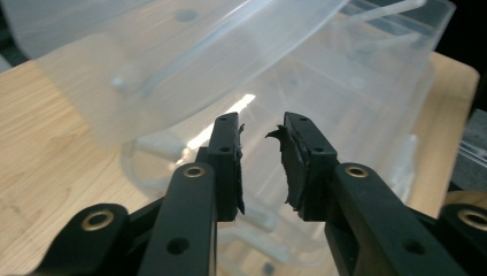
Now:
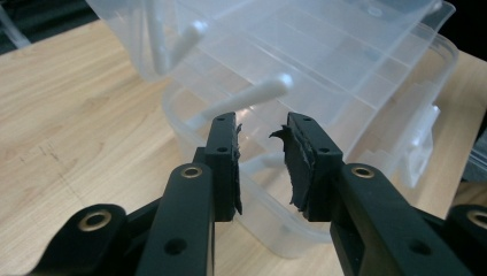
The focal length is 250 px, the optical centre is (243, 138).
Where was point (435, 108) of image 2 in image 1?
[413, 137]
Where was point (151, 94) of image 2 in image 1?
[120, 128]
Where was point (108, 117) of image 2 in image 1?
[75, 158]
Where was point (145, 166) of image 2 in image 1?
hidden
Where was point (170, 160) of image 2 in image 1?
[143, 202]
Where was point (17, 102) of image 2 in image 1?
out of view
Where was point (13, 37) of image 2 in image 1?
out of view
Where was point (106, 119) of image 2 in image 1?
[73, 160]
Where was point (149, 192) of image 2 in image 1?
hidden
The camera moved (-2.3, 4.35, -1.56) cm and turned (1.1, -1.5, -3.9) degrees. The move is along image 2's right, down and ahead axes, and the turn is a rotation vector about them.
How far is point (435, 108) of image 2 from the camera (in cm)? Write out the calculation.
In image 1: (413, 137)
Lens distortion: small
Without the rotation = (413, 137) rotated by (-1.1, 1.5, 3.9) degrees = (422, 154)
Parallax in y = 154 - 108 = 46 px
Pixels from centre = 154 - 138 = 16 px
Depth = (focal length · move down - pixels from centre · move ahead) / parallax = (250 · 4.35 - 16 · (-1.56)) / 46 = (1087.5 - (-24.96)) / 46 = 1112.46 / 46 = 24.2 cm
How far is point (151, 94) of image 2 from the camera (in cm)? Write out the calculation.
In image 1: (120, 128)
Lens distortion: small
Without the rotation = (120, 128) rotated by (-1.1, 1.5, 3.9) degrees = (129, 125)
Parallax in y = 125 - 94 = 31 px
Pixels from centre = 125 - 138 = -13 px
Depth = (focal length · move down - pixels from centre · move ahead) / parallax = (250 · 4.35 - (-13) · (-1.56)) / 31 = (1087.5 - 20.28) / 31 = 1067.22 / 31 = 34.4 cm
